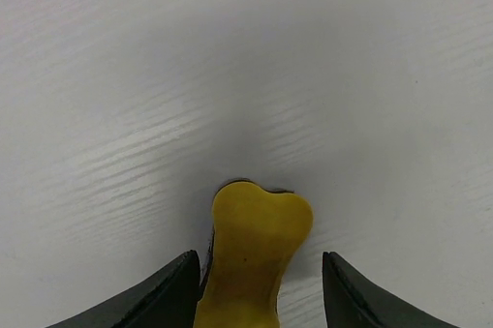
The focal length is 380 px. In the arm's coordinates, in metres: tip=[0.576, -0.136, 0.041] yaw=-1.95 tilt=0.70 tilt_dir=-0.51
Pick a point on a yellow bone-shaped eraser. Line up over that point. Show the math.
Yellow bone-shaped eraser: pixel (261, 226)
Spot straight below the gripper: (261, 260)
Offset right in the image ≈ 0.000 m
Offset up in the image ≈ 0.014 m
Image right, in the arm's axes = (cos(yaw), sin(yaw)) = (cos(-1.95), sin(-1.95)) = (-0.370, -0.929)
Image up, in the arm's axes = (-sin(yaw), cos(yaw)) = (0.929, -0.370)
Move = offset right * image right + offset up * image up = 0.000 * (-0.370, -0.929) + 0.014 * (0.929, -0.370) = (0.013, -0.005) m
Goal = tip + move = (0.576, -0.136) + (0.013, -0.005) = (0.589, -0.141) m
Distance to move = sqrt(0.013^2 + (-0.005)^2) = 0.014 m
Lined up to begin with (within 0.02 m)? 0.014 < 0.02, so yes
